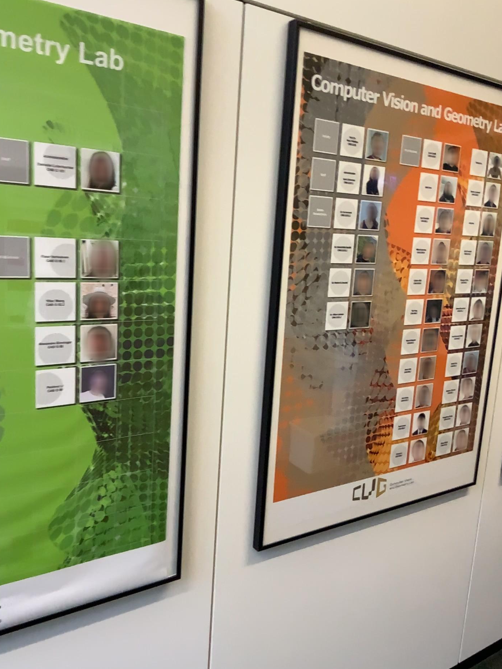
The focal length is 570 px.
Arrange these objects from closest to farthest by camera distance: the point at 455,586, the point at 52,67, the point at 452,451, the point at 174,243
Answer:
the point at 52,67, the point at 174,243, the point at 452,451, the point at 455,586

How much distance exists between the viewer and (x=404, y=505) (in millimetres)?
1853

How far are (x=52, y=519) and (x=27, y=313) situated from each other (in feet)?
1.41

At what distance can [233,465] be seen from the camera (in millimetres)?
1447

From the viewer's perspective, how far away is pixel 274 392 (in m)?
1.46

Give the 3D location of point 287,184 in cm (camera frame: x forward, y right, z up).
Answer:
(135, 9, 36)

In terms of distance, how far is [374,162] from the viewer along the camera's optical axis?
1.49m

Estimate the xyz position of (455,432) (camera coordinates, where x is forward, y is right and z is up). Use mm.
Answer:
(1924, 682, -328)

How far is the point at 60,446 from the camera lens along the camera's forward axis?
45.7 inches

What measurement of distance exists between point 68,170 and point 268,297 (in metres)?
0.55

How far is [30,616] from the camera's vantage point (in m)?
1.21

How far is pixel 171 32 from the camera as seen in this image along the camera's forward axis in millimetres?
1130

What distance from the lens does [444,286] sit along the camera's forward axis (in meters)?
1.74

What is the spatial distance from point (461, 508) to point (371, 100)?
1.42 m

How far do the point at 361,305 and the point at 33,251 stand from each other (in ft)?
2.84

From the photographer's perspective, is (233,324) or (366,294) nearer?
(233,324)

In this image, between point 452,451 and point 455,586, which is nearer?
point 452,451

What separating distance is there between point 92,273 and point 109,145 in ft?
0.81

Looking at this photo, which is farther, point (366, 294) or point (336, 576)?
point (336, 576)

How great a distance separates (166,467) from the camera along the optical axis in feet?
4.29

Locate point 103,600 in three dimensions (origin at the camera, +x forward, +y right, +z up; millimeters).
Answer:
(1311, -334, -603)

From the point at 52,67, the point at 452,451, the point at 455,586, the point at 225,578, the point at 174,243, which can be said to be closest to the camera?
the point at 52,67

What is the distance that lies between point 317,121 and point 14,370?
884mm
